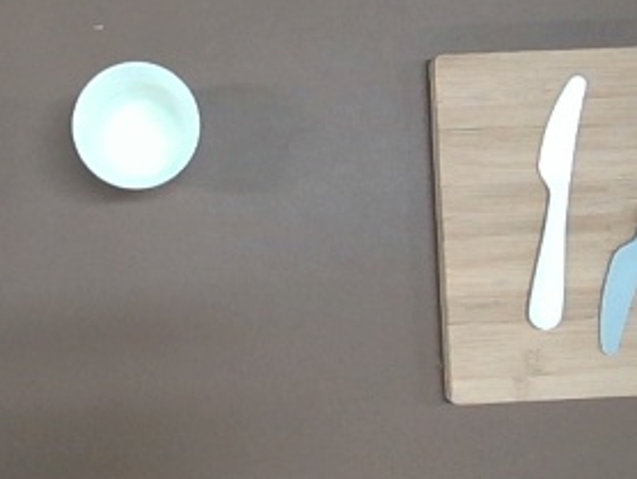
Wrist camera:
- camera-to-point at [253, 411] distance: 61.2 cm
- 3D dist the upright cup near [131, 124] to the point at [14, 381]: 19.7 cm
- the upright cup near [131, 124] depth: 54.5 cm
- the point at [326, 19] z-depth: 61.4 cm
